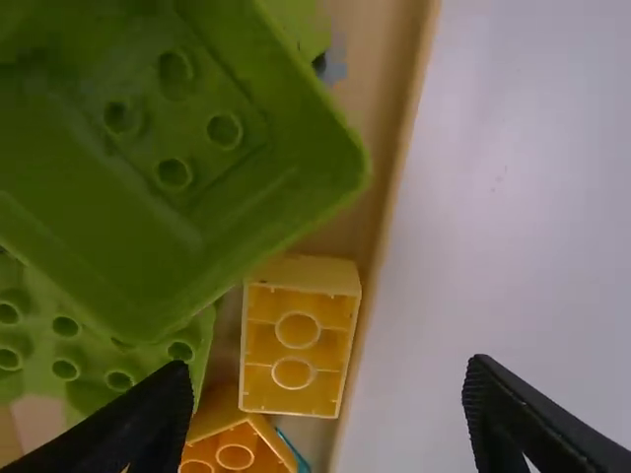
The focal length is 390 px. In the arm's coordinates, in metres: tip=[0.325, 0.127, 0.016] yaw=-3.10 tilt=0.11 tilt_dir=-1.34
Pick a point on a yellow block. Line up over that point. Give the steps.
Yellow block: pixel (298, 338)
Where the gripper would land: (327, 330)
Error right in the picture ~ -0.008 m
Error up in the picture ~ -0.003 m
Picture right, in the arm's axes = (cos(yaw), sin(yaw)) = (cos(-3.10), sin(-3.10)) = (-0.999, -0.042)
Picture up, in the arm's axes = (-sin(yaw), cos(yaw)) = (0.042, -0.999)
Move = error right * picture right + error up * picture up = -0.008 * (-0.999, -0.042) + (-0.003) * (0.042, -0.999) = (0.008, 0.003) m
New position = tip + move = (0.325, 0.127) + (0.008, 0.003) = (0.333, 0.130) m
Length of the move = sqrt(0.008**2 + 0.003**2) = 0.009 m
Lined up before moving (within 0.02 m)? 0.009 < 0.02, so yes
